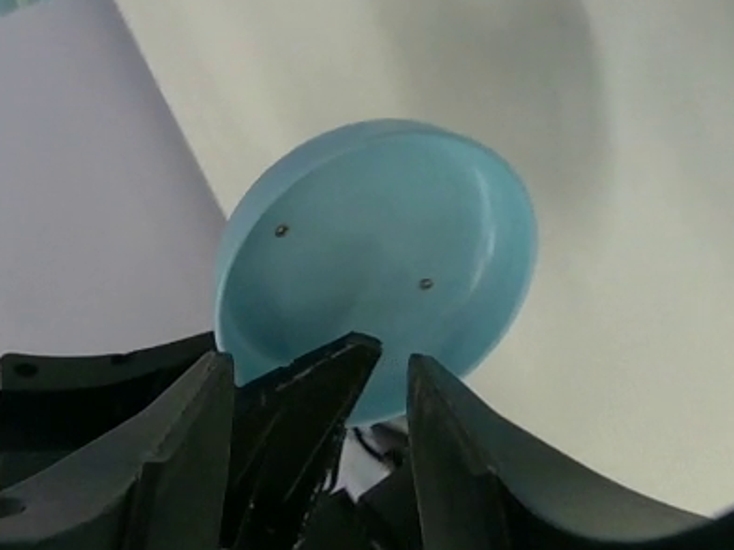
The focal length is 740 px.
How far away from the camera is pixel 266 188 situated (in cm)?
20.5

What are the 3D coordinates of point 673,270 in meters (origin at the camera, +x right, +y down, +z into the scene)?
(0.109, -0.002, 0.267)

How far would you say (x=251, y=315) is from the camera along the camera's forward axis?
0.233 meters

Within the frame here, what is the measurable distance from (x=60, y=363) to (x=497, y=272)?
151mm

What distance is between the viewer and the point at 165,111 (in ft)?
2.567

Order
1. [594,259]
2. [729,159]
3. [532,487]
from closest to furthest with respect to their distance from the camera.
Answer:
[532,487]
[729,159]
[594,259]

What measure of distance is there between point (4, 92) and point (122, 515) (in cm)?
75.5

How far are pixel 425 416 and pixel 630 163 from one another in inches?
6.53

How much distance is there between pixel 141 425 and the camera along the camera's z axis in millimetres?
103

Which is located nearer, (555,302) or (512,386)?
(555,302)

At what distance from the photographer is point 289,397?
0.753 feet

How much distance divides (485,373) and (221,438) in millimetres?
319

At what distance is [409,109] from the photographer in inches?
14.17

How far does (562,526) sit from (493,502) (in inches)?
0.60

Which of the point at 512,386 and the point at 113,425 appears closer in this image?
the point at 113,425

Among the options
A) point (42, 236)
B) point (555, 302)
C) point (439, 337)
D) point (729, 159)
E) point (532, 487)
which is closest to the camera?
point (532, 487)

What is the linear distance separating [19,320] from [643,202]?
0.657m

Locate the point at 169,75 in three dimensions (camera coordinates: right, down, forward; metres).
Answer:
(-0.187, -0.189, 0.685)

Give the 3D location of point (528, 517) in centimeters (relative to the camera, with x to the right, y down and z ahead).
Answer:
(1.5, 2.3, 7.1)

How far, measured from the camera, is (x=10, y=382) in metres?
0.229

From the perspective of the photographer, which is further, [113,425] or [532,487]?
[113,425]

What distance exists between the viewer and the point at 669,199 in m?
0.251

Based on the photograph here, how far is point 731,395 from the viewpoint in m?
0.274
